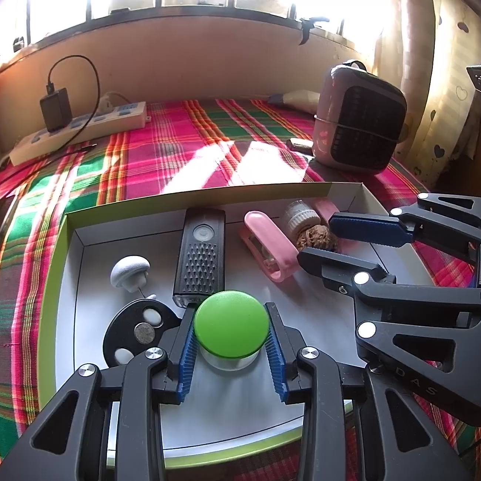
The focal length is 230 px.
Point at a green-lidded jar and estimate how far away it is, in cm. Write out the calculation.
Position in the image: (231, 324)
Endpoints: (193, 324), (269, 324)
Size in the image = 269 - 193 = 76 px
True size ≈ 3.3 cm
Depth = focal length × true size / size in the image = 230 × 3.3 / 76 = 10.0 cm
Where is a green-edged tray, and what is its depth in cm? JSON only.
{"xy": [61, 259], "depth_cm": 11.2}
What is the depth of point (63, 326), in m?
0.099
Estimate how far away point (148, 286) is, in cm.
13.5
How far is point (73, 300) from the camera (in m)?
0.118
